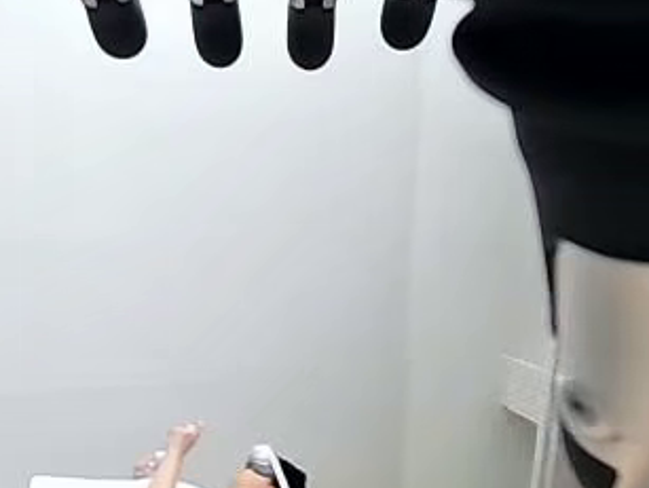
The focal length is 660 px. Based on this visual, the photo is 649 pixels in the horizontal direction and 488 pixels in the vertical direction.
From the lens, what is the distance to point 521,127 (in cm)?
6.8

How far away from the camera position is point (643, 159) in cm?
6.1

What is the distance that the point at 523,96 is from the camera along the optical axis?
0.062m

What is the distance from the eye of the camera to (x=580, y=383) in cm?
8.3
